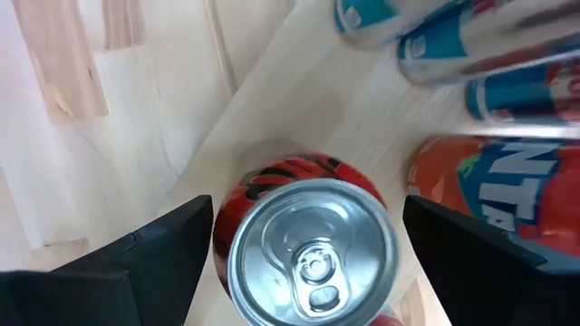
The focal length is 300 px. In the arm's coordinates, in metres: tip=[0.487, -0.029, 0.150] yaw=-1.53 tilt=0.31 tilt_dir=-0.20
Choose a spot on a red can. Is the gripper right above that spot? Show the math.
Red can: pixel (312, 254)
Spot straight below the gripper: (316, 210)
Gap right in the image ≈ -0.004 m
Gap up in the image ≈ -0.009 m
Image right, in the arm's axes = (cos(yaw), sin(yaw)) = (cos(-1.53), sin(-1.53)) = (0.041, -0.999)
Image up, in the arm's axes = (-sin(yaw), cos(yaw)) = (0.999, 0.041)
Move = gap right × image right + gap up × image up = -0.004 × (0.041, -0.999) + (-0.009) × (0.999, 0.041) = (-0.009, 0.004) m
Target = tip + move = (0.487, -0.029) + (-0.009, 0.004) = (0.478, -0.025) m
Distance to move = √((-0.009)² + 0.004²) = 0.010 m
Lined up (within 0.02 m)? 0.010 < 0.02, so yes
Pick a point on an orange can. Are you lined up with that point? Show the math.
Orange can: pixel (490, 181)
Spot straight below the gripper: (316, 210)
Gap right in the image ≈ 0.090 m
Gap up in the image ≈ 0.006 m
Image right, in the arm's axes = (cos(yaw), sin(yaw)) = (cos(-1.53), sin(-1.53)) = (0.041, -0.999)
Image up, in the arm's axes = (-sin(yaw), cos(yaw)) = (0.999, 0.041)
Move = gap right × image right + gap up × image up = 0.090 × (0.041, -0.999) + 0.006 × (0.999, 0.041) = (0.010, -0.090) m
Target = tip + move = (0.487, -0.029) + (0.010, -0.090) = (0.497, -0.119) m
Distance to move = √(0.010² + (-0.090)²) = 0.091 m
Lined up (within 0.02 m)? 0.091 ≥ 0.02, so no
